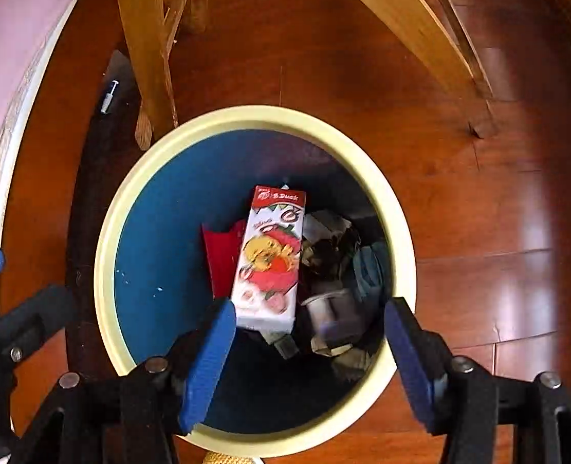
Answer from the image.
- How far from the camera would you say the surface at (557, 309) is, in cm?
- 34.5 cm
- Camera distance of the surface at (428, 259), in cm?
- 41.4 cm
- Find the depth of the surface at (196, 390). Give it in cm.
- 7.8 cm
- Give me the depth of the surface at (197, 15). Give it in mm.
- 556 mm
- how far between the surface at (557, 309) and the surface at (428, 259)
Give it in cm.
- 24.4 cm
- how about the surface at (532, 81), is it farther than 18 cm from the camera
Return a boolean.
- True
